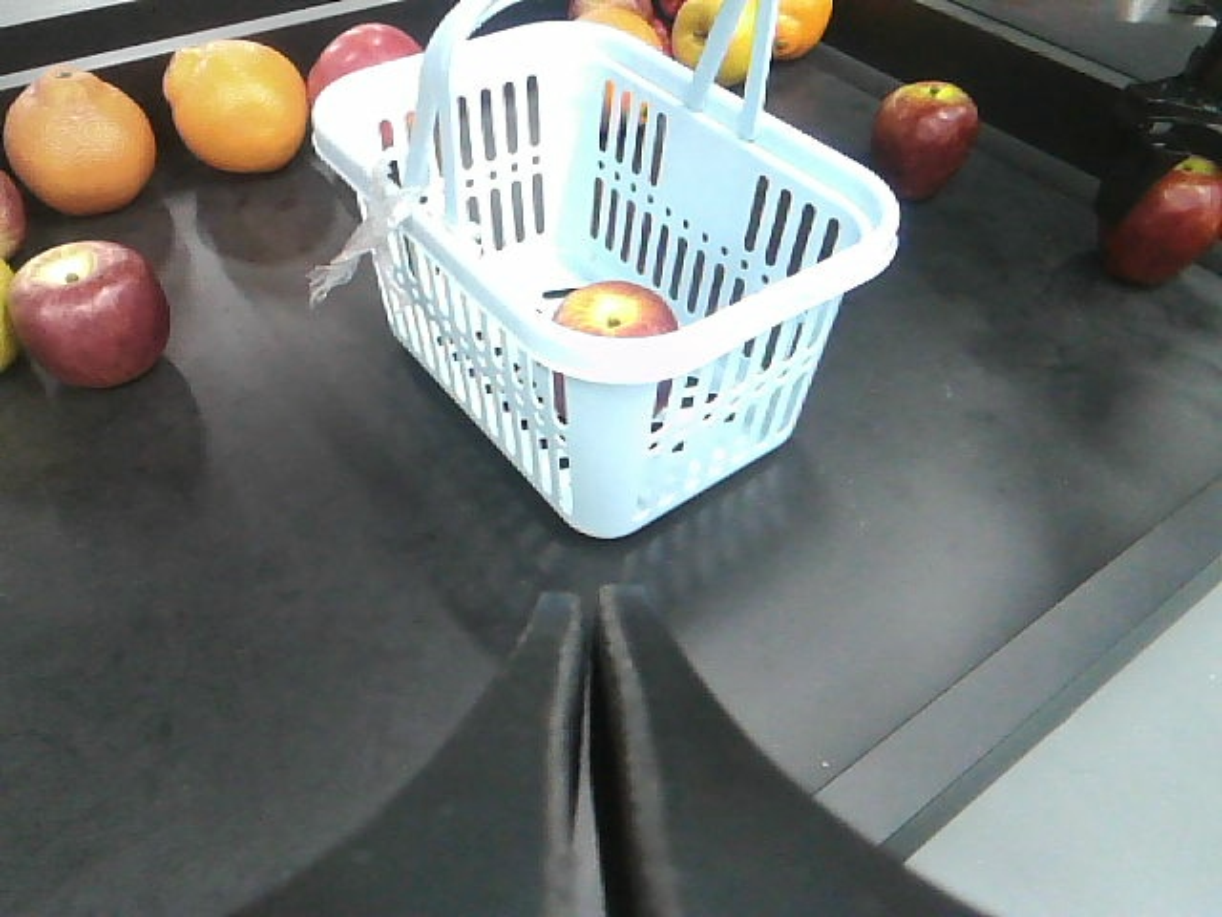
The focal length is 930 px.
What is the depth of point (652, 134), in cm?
53.0
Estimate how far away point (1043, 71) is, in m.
0.74
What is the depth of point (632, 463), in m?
0.43
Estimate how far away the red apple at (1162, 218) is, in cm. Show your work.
True size ≈ 5.6 cm
Opposite edges: (1143, 193), (1194, 260)
Size in the image = √((1194 - 1143)² + (260 - 193)²) = 84 px
Distance = focal length · true size / size in the image = 930 · 5.6 / 84 = 62.0 cm
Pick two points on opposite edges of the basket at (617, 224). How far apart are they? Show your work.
True size ≈ 23.5 cm
Opposite edges: (408, 351), (784, 123)
Size in the image = √((784 - 408)² + (351 - 123)²) = 440 px
